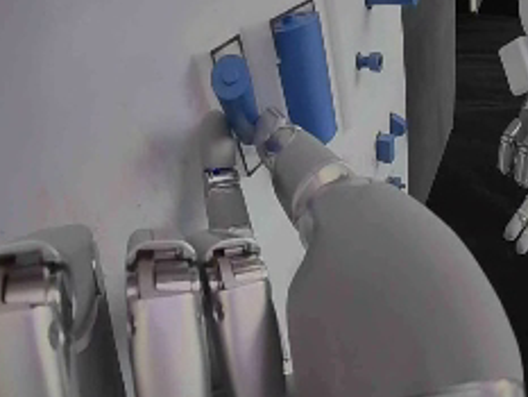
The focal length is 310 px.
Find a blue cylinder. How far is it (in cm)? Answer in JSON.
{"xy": [300, 51], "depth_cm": 14.8}
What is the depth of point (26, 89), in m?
0.079
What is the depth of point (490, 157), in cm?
113.9
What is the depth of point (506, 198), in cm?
97.5
